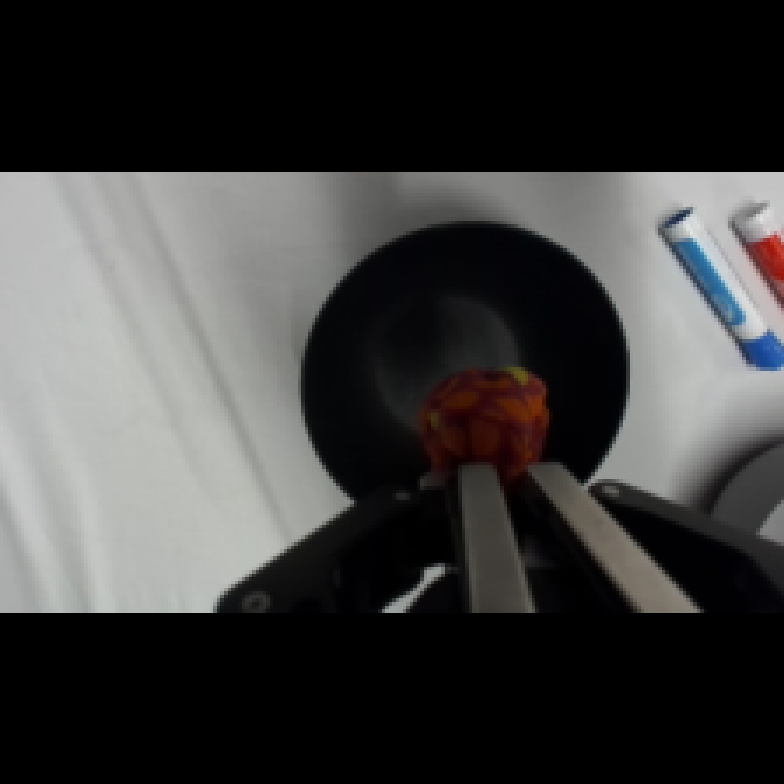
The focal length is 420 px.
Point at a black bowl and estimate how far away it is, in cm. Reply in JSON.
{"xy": [435, 302], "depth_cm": 26.8}
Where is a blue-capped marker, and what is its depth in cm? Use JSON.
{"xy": [687, 236], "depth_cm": 25.0}
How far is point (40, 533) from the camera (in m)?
0.31
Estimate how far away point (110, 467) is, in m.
0.29
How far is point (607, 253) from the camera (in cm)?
26.5
